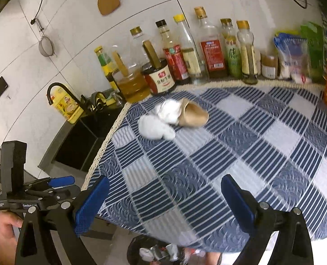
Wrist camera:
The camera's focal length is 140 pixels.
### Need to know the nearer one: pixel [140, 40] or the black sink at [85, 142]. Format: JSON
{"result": "pixel [140, 40]"}

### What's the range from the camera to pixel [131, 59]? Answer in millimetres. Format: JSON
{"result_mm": 433}

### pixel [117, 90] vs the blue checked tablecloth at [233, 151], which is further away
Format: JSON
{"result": "pixel [117, 90]"}

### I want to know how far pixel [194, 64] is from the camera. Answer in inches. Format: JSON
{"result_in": 15.0}

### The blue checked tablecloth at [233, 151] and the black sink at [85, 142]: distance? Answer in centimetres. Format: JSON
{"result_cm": 80.1}

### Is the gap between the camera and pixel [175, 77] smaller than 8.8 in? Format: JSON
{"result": false}

